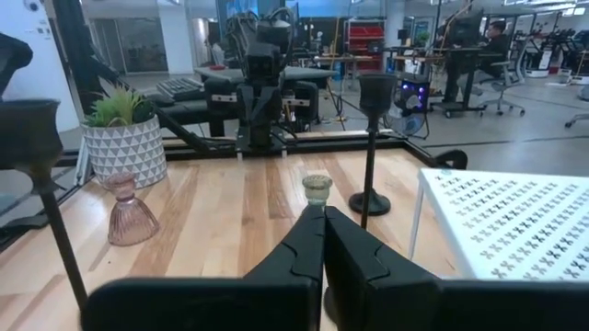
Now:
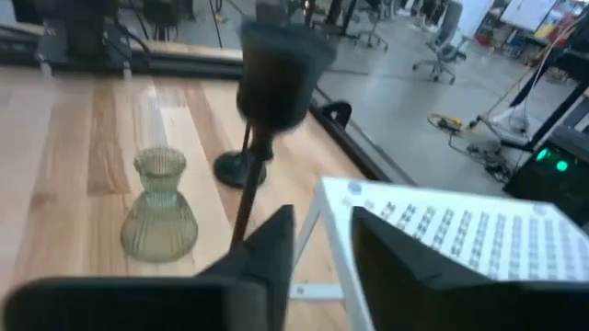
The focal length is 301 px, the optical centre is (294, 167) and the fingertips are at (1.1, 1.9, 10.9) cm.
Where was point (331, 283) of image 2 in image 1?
[454, 275]
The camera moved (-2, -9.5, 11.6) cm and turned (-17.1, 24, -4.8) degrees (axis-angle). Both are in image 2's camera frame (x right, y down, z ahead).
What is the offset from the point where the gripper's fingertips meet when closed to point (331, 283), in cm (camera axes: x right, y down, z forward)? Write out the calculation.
Match in image 1: (454, 275)
Lens distortion: small
With the camera's turn undone = (454, 275) rotated by (17.1, -24, 4.8) degrees = (306, 180)
Parallax in y = 180 - 283 = -103 px
Pixels from centre = 180 - 167 = 13 px
Depth = (focal length * move down - pixels from centre * move ahead) / parallax = (301 * (-9.5) - 13 * 11.6) / (-103) = (-2859.5 - 150.8) / (-103) = -3010.3 / (-103) = 29.2 cm
Right of the camera = (x - centre x) * depth / focal length = (331 - 294) * 29.2 / 301 = 3.6 cm
Down from the camera = (y - centre y) * depth / focal length = (283 - 167) * 29.2 / 301 = 11.3 cm
From the fingertips = (right, down, depth) - fingertips = (3.6, 11.3, 29.2) - (1.1, 1.9, 10.9) = (2.5, 9.4, 18.3) cm
If I closed now, would that point be between the fingertips? no
